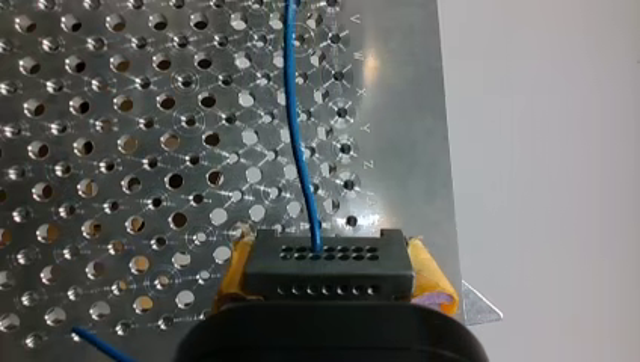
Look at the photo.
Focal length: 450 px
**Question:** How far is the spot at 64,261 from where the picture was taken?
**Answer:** The spot at 64,261 sits about 21.9 centimeters away.

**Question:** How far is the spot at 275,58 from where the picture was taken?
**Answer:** The spot at 275,58 sits about 24.1 centimeters away.

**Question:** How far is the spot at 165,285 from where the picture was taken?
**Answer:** The spot at 165,285 sits about 22.8 centimeters away.

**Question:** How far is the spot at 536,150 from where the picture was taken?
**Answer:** The spot at 536,150 sits about 28.5 centimeters away.

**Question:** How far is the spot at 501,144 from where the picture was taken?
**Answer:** The spot at 501,144 sits about 28.0 centimeters away.

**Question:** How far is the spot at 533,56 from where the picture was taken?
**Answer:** The spot at 533,56 sits about 28.4 centimeters away.

